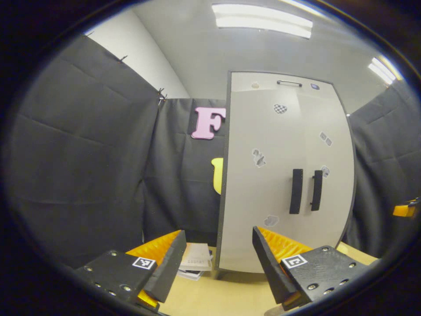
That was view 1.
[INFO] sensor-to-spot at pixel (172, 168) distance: 0.98 m.
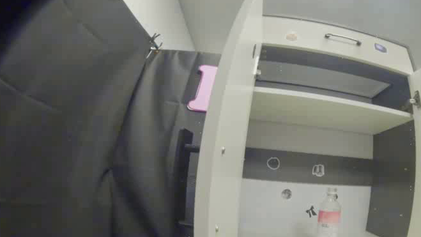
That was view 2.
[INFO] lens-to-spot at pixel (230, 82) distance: 0.22 m.
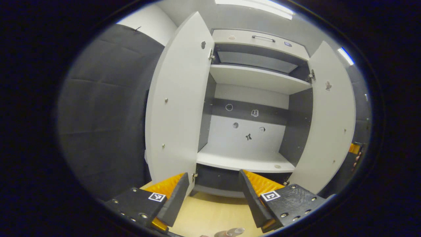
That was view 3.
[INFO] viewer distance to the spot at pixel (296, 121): 0.45 m.
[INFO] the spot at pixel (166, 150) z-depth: 0.22 m.
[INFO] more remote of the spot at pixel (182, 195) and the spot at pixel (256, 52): The spot at pixel (256, 52).
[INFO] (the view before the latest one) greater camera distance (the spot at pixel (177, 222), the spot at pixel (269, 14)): The spot at pixel (177, 222).
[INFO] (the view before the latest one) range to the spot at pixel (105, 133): 0.96 m.
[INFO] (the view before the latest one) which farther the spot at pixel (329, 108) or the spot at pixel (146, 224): The spot at pixel (146, 224).
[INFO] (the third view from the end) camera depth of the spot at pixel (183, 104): 1.08 m.
